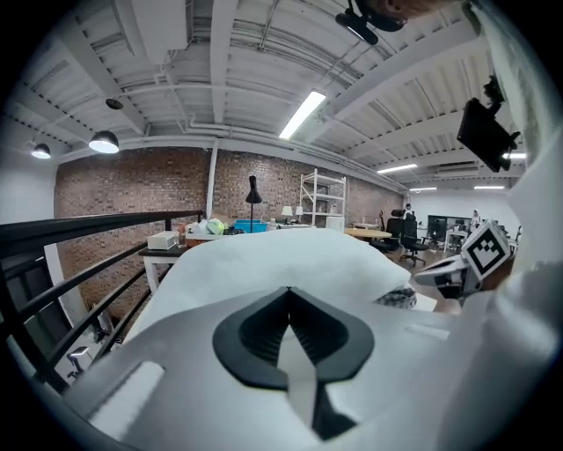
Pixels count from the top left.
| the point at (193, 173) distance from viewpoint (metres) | 2.46 |
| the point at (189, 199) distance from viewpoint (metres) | 2.47 |
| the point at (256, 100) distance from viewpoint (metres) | 1.84 |
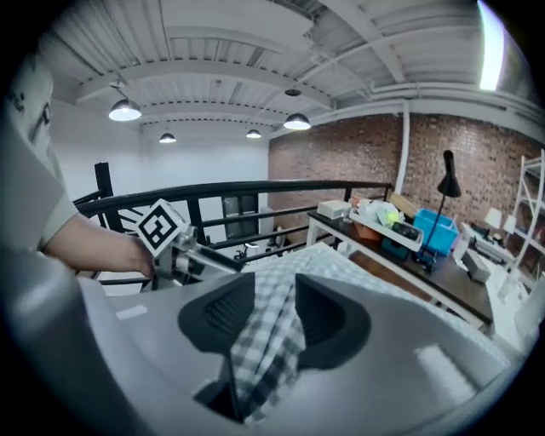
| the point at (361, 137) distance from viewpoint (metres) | 2.27 |
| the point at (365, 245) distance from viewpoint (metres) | 0.57 |
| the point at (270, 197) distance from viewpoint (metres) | 6.82 |
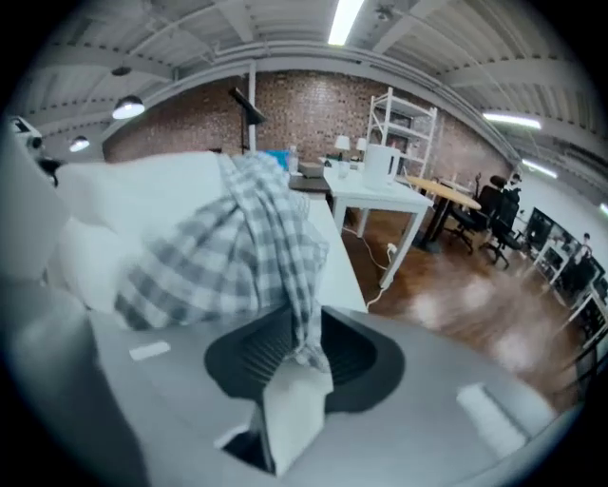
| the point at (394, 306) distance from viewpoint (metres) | 0.96 |
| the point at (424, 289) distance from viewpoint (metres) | 1.06 |
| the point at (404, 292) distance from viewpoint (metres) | 1.06 |
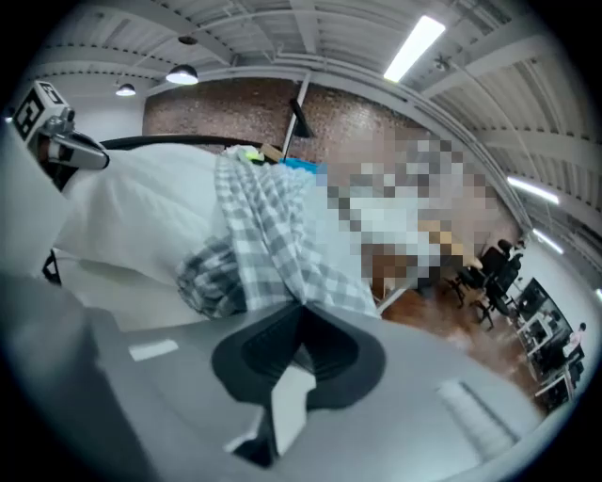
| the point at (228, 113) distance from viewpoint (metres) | 2.34 |
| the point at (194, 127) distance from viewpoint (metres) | 2.54 |
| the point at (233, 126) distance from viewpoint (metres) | 2.48 |
